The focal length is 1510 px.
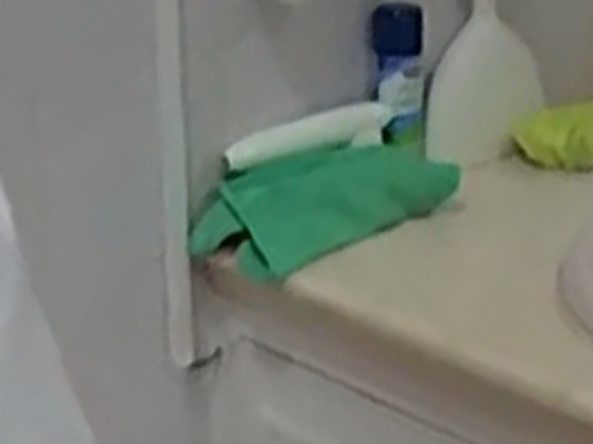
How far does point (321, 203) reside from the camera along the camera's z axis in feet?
4.765

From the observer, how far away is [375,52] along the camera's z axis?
5.307 ft

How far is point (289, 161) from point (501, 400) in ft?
1.338

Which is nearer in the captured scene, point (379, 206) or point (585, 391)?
point (585, 391)

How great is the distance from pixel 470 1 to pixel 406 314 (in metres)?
0.443

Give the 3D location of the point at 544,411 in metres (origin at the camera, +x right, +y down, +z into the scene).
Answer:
(0.193, 0.147, 1.181)

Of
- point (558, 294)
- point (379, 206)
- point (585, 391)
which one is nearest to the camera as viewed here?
point (585, 391)

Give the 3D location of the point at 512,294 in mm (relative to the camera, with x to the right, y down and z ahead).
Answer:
(189, 63, 1319)

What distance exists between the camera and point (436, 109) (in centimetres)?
162.3

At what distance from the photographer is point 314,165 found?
4.932ft

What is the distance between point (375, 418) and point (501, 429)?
0.157 metres

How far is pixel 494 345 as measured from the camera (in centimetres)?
126.3

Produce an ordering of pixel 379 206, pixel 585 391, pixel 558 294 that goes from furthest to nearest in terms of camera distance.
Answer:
pixel 379 206 > pixel 558 294 > pixel 585 391

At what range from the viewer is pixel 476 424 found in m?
1.251

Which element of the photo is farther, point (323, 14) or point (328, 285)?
point (323, 14)

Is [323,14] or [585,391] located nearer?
[585,391]

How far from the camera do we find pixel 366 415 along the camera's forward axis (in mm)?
1358

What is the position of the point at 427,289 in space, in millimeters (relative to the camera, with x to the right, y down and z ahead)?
(121, 62, 1395)

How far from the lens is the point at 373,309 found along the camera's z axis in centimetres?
135.6

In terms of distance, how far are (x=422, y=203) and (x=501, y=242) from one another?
0.101 meters

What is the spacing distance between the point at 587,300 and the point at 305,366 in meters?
0.290

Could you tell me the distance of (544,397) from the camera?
1185 mm

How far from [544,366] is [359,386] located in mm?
213
